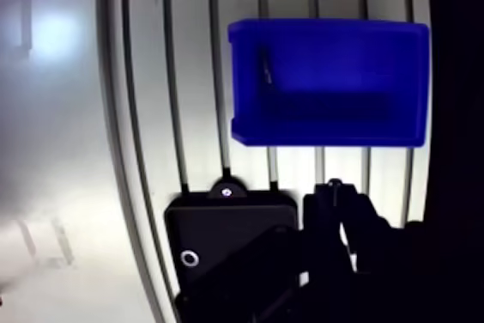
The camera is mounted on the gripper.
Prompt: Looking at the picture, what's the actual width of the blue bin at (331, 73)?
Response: ~4.0 inches.

